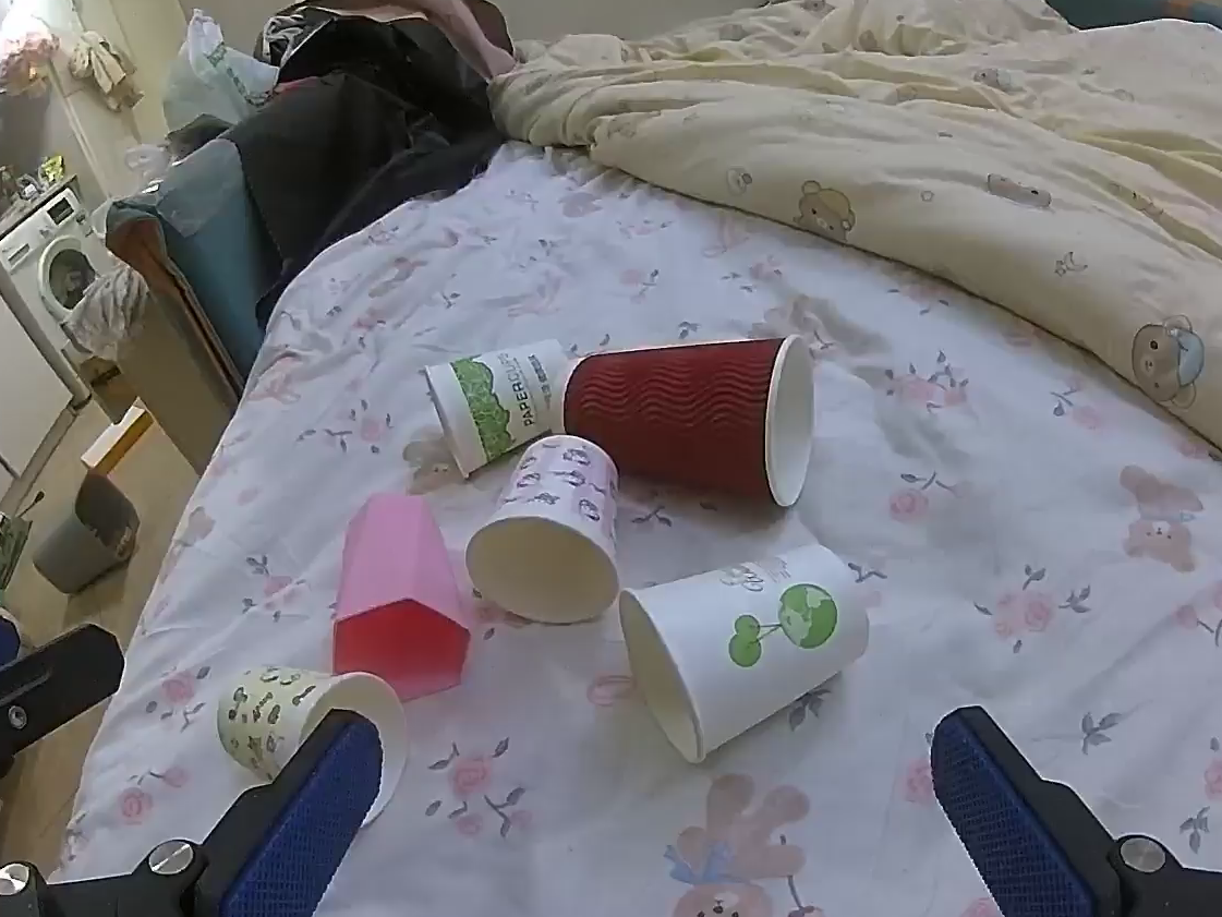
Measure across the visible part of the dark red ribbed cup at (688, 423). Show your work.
True span ≈ 7.1 cm
Opposite edges: (688, 345), (688, 485)
Span in the image = 485 − 345 = 140 px
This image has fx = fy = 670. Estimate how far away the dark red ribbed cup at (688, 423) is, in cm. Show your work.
Distance = focal length × true span / span in the image = 670 × 7.1 / 140 = 34.0 cm
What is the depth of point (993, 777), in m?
0.09
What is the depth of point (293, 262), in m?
0.62
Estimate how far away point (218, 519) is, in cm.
39.3
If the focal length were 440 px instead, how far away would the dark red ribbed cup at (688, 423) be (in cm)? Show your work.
Distance = focal length × true span / span in the image = 440 × 7.1 / 140 = 22.3 cm
